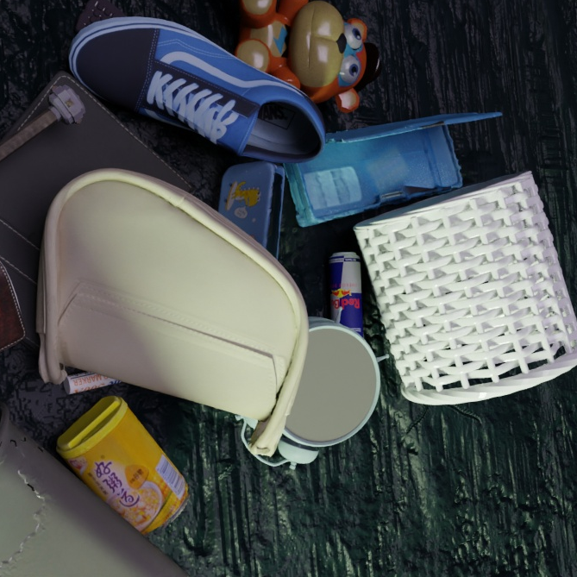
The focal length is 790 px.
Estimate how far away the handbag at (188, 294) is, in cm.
65.5
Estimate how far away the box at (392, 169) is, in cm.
83.1
